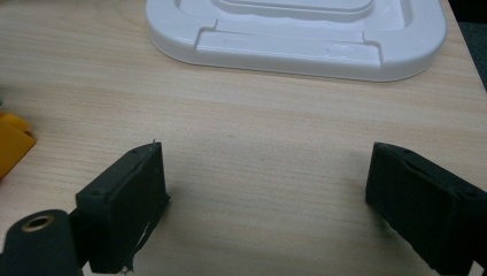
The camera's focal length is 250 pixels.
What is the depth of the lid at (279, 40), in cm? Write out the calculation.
Actual size ≈ 15.1 cm
Opposite edges: (152, 40), (442, 40)
Size in pixels = 442 - 152 = 290 px
Depth = focal length · actual size / size in pixels = 250 · 15.1 / 290 = 13.0 cm
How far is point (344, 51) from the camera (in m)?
0.124
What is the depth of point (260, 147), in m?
0.111
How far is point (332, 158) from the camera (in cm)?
10.8
